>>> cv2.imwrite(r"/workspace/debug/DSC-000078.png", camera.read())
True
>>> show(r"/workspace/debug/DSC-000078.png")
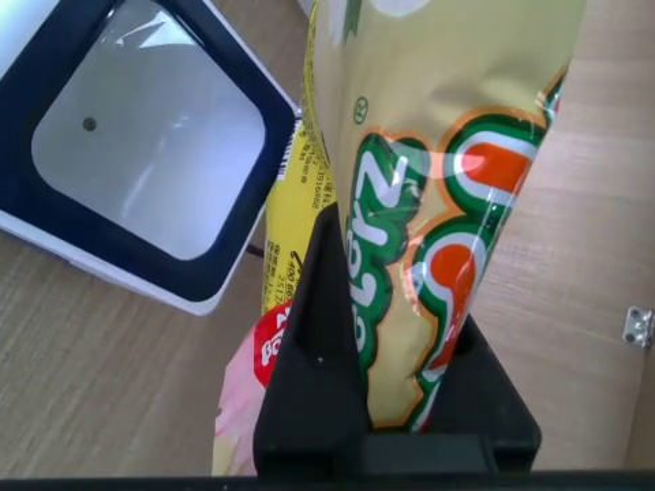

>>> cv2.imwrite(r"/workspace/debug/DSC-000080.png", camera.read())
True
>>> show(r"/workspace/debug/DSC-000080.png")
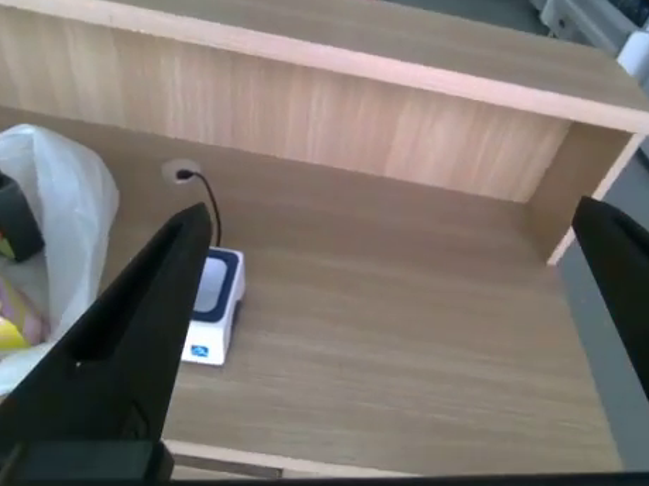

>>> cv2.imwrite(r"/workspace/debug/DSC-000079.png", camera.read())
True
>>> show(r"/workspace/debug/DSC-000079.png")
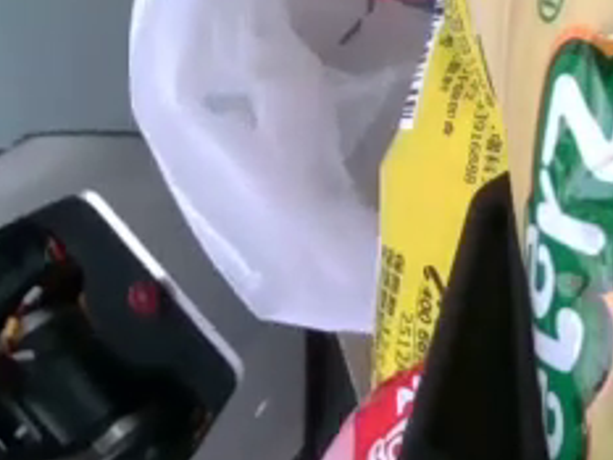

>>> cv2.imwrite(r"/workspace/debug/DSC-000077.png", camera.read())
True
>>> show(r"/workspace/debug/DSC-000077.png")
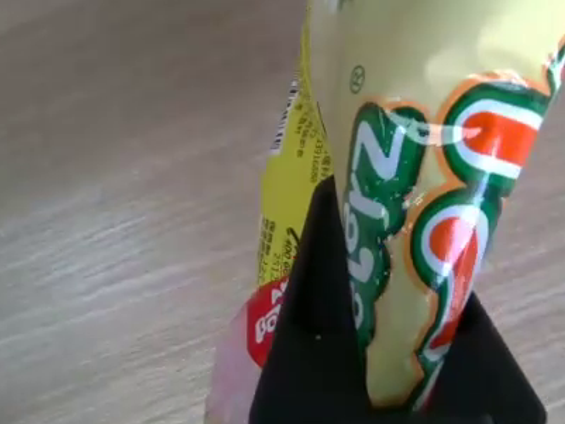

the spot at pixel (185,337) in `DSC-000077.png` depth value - 208 mm
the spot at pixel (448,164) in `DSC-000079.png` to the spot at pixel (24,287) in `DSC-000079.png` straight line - 930 mm
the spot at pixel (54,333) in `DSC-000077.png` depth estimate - 222 mm
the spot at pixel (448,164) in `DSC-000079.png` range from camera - 125 mm
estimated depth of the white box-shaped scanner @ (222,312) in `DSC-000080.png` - 462 mm
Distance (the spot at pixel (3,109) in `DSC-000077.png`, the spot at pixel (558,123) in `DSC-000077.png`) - 250 mm
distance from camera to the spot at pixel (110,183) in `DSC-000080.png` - 572 mm
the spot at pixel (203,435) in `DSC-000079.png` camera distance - 929 mm
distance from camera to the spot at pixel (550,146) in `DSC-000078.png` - 404 mm
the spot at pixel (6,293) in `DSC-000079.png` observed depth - 1001 mm
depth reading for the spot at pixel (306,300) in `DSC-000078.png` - 86 mm
